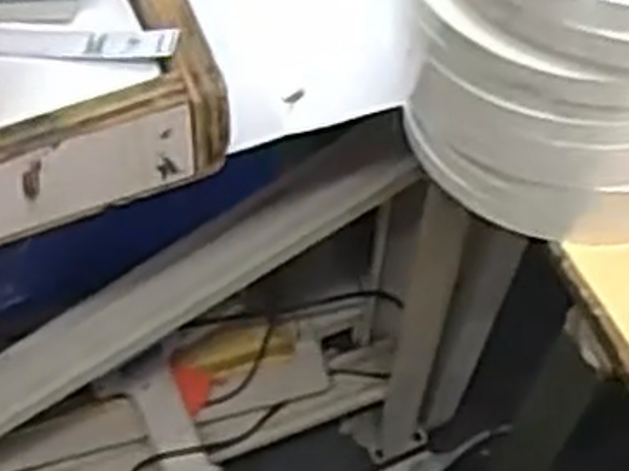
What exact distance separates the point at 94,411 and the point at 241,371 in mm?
138

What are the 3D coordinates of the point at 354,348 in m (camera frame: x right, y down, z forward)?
(0.038, 0.109, 1.114)

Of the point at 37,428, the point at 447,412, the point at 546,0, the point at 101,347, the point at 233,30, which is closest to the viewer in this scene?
the point at 546,0

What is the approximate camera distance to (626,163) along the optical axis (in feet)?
1.638

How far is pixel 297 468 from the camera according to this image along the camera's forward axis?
4.050ft

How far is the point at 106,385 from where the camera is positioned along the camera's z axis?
1029 millimetres

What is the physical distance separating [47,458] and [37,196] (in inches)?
22.16

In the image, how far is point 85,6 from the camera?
54.8cm

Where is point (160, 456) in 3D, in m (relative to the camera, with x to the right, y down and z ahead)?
(-0.135, 0.193, 1.005)

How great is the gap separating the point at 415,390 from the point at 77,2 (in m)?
0.628

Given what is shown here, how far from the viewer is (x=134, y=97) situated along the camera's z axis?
0.490m

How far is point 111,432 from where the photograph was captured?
1024 millimetres

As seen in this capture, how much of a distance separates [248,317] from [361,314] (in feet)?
0.374

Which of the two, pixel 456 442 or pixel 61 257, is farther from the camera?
pixel 456 442

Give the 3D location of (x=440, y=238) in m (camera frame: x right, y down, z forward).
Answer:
(0.091, 0.002, 0.835)

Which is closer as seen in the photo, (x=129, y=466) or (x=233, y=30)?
(x=233, y=30)

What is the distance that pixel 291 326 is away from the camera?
1.072 m

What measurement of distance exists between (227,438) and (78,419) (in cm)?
13.5

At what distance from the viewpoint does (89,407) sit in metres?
1.028

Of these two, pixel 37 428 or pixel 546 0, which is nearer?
pixel 546 0

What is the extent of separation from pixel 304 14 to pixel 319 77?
0.138 ft

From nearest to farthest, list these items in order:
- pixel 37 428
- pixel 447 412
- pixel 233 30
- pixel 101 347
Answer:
1. pixel 233 30
2. pixel 101 347
3. pixel 37 428
4. pixel 447 412

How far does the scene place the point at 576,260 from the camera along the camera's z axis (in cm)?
52.3
